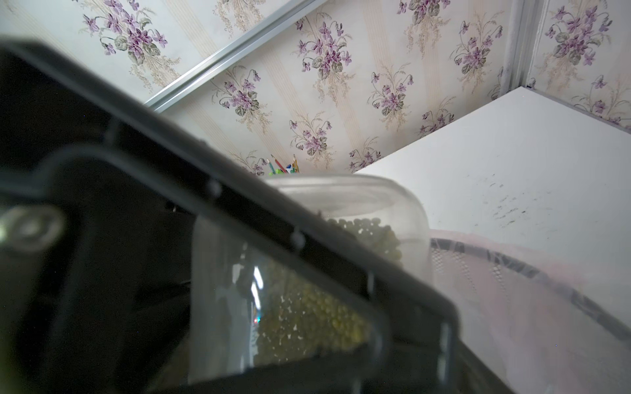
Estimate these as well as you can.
**Question:** Distance of the spot at pixel column 546, row 144 from the lens, in millimeters? Use a full sentence.
**Answer:** The depth of the spot at pixel column 546, row 144 is 456 mm.

**Question:** Checking: how far is the spot at pixel column 219, row 120 from the spot at pixel column 363, row 92, in millimeters? Use a full sentence.
**Answer:** Measured point to point, the spot at pixel column 219, row 120 and the spot at pixel column 363, row 92 are 369 mm apart.

**Question:** Which is the more distant of the spot at pixel column 299, row 49 and the spot at pixel column 363, row 92? Use a full sentence.
**Answer:** Comparing the spot at pixel column 363, row 92 and the spot at pixel column 299, row 49, the more distant object is the spot at pixel column 363, row 92.

**Question:** distance between the spot at pixel column 546, row 144 and the spot at pixel column 524, row 293, in millimeters? Use a full sentence.
**Answer:** Taking depth into account, the spot at pixel column 546, row 144 and the spot at pixel column 524, row 293 are 494 mm apart.

**Question:** The spot at pixel column 338, row 94 — depth, in millimeters? Use a full sentence.
**Answer:** The distance between the lens and the spot at pixel column 338, row 94 is 557 mm.

**Question:** If I'm looking through this camera, how far away is the spot at pixel column 261, row 145, in millimeters? Use a full sentence.
**Answer:** The spot at pixel column 261, row 145 has a depth from the camera of 611 mm.

